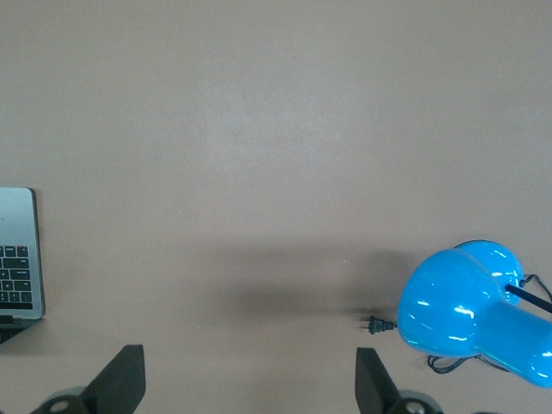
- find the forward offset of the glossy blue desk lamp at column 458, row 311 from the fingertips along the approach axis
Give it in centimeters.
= 16.8
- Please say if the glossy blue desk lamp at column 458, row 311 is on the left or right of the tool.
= right
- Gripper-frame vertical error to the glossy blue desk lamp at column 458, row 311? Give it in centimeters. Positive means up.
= -4.2
